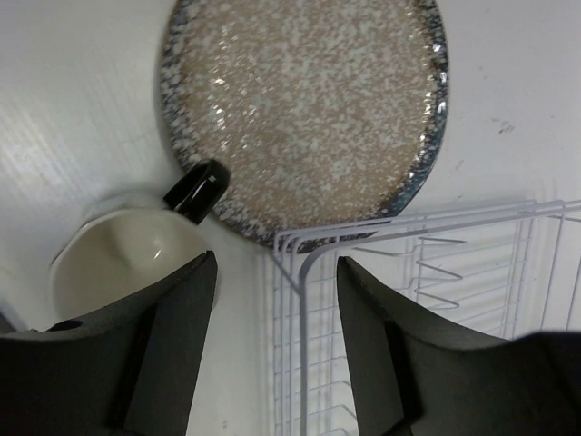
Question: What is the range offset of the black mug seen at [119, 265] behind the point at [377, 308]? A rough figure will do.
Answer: ~18 cm.

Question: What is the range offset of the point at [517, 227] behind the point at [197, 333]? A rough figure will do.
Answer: ~35 cm.

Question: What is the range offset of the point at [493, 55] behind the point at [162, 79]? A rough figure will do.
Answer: ~14 cm.

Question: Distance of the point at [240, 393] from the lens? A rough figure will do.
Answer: ~36 cm.

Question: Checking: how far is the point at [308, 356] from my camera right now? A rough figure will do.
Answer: ~38 cm.

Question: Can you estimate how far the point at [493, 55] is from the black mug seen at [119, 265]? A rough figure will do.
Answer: ~44 cm.

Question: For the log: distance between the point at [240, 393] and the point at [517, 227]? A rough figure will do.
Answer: ~41 cm.

